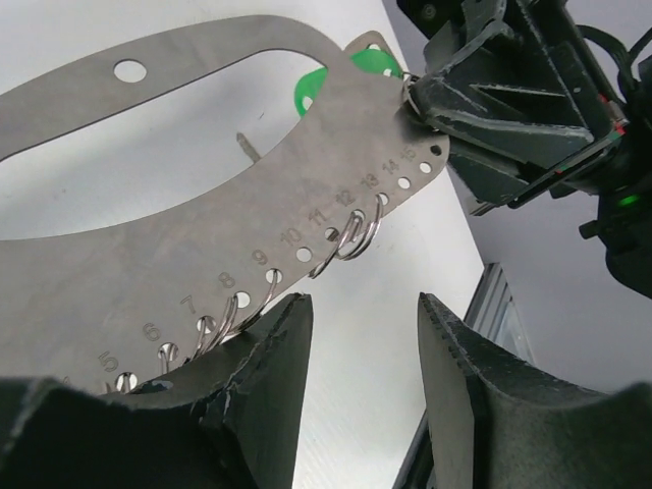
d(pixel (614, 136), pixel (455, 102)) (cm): 7.6
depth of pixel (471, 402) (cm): 7.0
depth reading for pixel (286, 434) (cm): 10.7
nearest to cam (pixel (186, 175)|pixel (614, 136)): pixel (614, 136)
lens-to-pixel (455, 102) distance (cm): 15.3
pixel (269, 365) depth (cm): 8.9
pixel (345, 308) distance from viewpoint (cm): 39.0
